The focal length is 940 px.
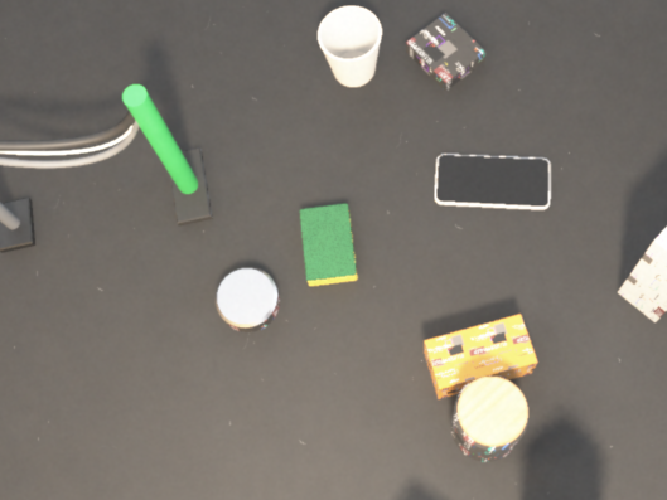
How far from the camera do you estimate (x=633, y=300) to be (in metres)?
1.233

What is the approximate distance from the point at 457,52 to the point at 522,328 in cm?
42.5

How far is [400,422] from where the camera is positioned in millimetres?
1224

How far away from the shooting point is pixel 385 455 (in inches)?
47.74

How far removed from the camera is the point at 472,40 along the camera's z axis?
1.359 metres

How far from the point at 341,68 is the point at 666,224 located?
0.488m

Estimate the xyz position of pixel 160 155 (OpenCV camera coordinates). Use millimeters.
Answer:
(-225, -123, 1212)

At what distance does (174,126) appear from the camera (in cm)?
139.0

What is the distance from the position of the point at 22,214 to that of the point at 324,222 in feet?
1.459

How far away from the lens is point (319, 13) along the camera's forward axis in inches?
56.29

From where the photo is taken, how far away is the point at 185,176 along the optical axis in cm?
128.7

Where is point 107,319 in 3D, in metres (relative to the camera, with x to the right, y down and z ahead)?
(-0.315, 0.097, 1.303)

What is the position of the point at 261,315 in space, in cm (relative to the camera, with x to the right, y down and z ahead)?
(-9.6, 8.7, 124.9)

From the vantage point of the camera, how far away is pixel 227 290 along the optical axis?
1.264 meters

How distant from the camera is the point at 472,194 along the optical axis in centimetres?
130.6

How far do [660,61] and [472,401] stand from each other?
0.604 metres
